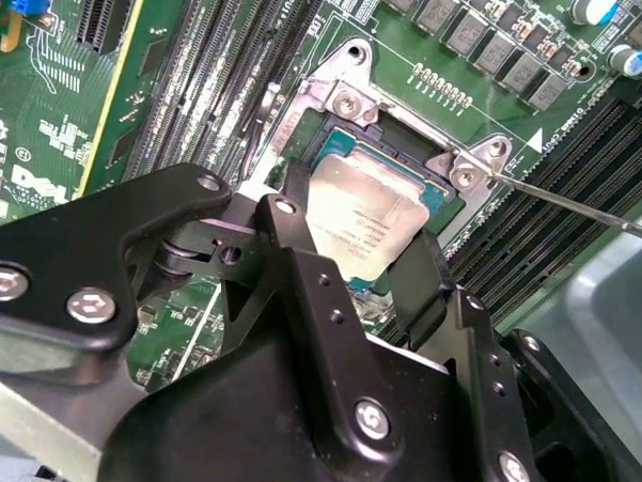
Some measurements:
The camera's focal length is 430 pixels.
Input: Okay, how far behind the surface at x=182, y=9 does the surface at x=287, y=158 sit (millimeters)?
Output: The offset in depth of the surface at x=287, y=158 relative to the surface at x=182, y=9 is 25 mm.
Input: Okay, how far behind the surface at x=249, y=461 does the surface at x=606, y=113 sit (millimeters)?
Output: The offset in depth of the surface at x=606, y=113 relative to the surface at x=249, y=461 is 73 mm.
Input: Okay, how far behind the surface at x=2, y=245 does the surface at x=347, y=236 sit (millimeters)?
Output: The offset in depth of the surface at x=347, y=236 relative to the surface at x=2, y=245 is 91 mm.
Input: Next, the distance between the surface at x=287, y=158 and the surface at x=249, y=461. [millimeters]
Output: Straight-line distance, the surface at x=287, y=158 to the surface at x=249, y=461: 106 mm.
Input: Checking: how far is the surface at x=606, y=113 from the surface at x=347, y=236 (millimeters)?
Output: A string stretched from the surface at x=606, y=113 to the surface at x=347, y=236 would measure 92 mm.
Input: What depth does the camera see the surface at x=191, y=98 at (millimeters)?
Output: Looking through the camera, the surface at x=191, y=98 is about 135 mm away.
